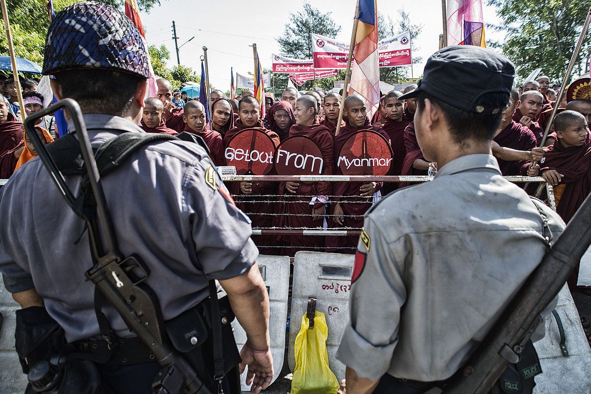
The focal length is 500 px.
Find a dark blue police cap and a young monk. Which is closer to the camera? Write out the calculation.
Dark blue police cap: at (467, 78), depth ≈ 124.2 cm
Young monk: at (307, 189), depth ≈ 292.7 cm
Depths: 124.2 < 292.7
Closer to the camera: dark blue police cap
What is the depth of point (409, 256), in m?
1.245
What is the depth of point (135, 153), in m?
1.261
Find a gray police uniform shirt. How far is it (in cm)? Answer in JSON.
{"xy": [440, 269], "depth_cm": 124.0}
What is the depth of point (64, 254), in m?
1.270
